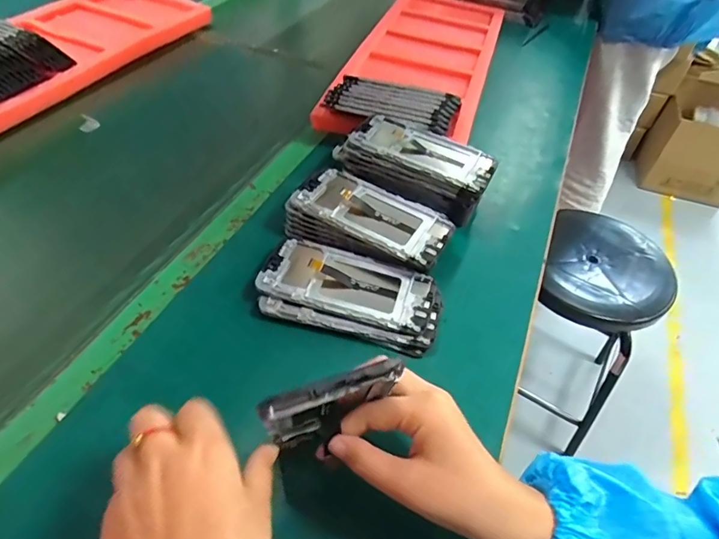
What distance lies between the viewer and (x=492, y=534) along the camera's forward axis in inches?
10.40

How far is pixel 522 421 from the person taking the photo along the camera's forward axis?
119.9cm

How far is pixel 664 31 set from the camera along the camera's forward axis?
92.5 cm

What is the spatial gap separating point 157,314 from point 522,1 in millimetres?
957

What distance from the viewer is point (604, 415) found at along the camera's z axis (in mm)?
1542

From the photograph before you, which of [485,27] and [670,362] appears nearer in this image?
[485,27]

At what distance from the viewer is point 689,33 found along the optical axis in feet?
3.02

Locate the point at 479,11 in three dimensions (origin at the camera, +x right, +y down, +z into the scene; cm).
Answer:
(24.0, -52.1, 95.6)

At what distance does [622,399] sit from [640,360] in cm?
14.7

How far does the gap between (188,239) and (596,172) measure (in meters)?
1.10

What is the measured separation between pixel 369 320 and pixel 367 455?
0.500ft

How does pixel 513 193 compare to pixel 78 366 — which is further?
pixel 513 193

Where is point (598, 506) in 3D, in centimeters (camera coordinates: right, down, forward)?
(14.3, 14.2, 28.5)

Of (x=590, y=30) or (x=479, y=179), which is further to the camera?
(x=590, y=30)

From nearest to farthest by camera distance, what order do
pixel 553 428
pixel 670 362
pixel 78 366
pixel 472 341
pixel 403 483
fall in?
pixel 403 483
pixel 78 366
pixel 472 341
pixel 553 428
pixel 670 362

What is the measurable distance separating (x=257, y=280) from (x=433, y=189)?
210 mm

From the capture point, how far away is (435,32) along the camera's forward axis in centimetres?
93.8

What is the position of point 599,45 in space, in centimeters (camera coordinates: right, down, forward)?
(50.8, -47.4, 100.7)

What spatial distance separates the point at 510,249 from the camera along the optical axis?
690 mm

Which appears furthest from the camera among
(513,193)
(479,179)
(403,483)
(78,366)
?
(513,193)

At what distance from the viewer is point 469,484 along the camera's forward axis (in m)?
0.27

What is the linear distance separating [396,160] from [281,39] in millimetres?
1013

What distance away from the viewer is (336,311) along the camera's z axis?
42.0 cm
